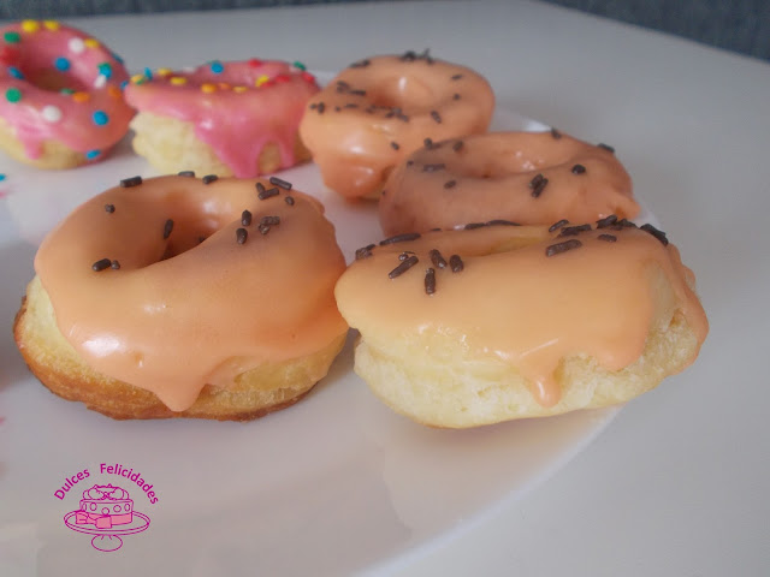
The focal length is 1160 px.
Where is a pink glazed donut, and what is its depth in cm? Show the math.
Pixel: (221, 117)
Edge pixels: (132, 122), (303, 112)
Size in the image = √((303 − 132)² + (122 − 112)²) = 171 px
Actual size ≈ 5.1 cm
Distance from the camera = focal length × actual size / size in the image = 1160 × 5.1 / 171 = 34.6 cm
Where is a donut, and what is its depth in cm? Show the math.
Pixel: (520, 320)
Edge pixels: (354, 327), (700, 309)
Size in the image = √((700 − 354)² + (327 − 309)²) = 346 px
Actual size ≈ 7.1 cm
Distance from the camera = focal length × actual size / size in the image = 1160 × 7.1 / 346 = 23.8 cm
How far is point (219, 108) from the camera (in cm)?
34.2
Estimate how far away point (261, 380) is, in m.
0.253
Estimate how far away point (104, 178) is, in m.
0.352
